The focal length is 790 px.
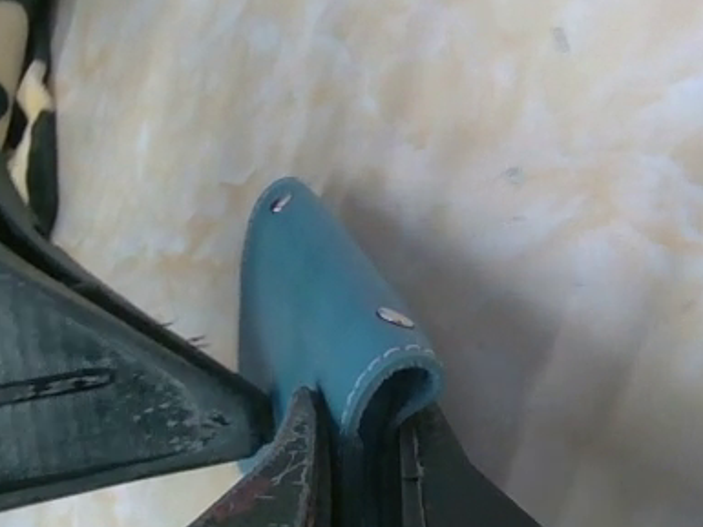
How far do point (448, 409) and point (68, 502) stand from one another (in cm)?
21.5

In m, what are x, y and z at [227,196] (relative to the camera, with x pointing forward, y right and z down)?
(0.276, -0.042, -0.023)

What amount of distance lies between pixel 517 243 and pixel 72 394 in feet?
0.338

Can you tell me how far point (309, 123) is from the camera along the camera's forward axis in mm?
244

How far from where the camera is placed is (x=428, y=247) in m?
0.191

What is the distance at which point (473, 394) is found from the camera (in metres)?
0.169

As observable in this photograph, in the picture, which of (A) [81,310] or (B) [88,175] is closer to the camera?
(A) [81,310]

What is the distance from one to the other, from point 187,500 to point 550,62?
0.173 m

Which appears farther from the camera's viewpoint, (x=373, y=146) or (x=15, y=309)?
(x=373, y=146)

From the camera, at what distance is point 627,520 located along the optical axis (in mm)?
135

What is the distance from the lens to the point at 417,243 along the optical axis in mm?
194

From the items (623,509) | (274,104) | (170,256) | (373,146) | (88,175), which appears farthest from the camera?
(88,175)

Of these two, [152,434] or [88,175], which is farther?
[88,175]

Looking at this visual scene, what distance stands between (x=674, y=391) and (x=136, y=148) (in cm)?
27.2

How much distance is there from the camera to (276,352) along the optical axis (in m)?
0.177

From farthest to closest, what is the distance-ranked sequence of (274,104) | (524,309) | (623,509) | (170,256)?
(170,256), (274,104), (524,309), (623,509)

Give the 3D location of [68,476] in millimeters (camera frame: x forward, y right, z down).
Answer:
(174, -61, 47)

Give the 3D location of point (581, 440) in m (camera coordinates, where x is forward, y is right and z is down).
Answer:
(0.145, 0.044, 0.034)

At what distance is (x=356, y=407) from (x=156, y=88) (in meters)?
0.258

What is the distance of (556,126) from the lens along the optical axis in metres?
0.168

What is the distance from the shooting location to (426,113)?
203 mm

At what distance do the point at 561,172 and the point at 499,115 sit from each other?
0.026m

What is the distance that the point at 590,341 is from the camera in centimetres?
14.9
